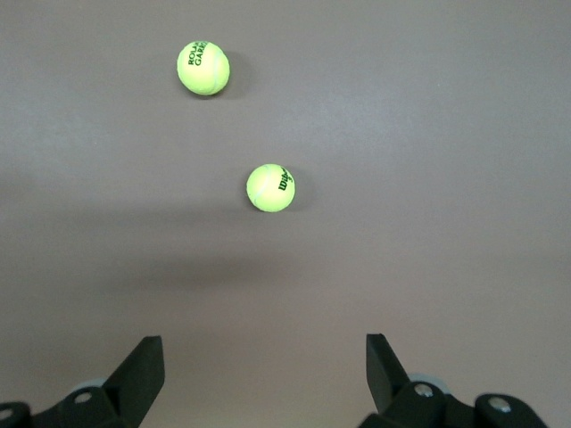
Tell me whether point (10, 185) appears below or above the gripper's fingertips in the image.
above
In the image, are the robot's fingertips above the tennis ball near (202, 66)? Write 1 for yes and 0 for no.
0
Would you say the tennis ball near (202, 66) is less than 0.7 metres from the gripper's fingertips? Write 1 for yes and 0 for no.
1
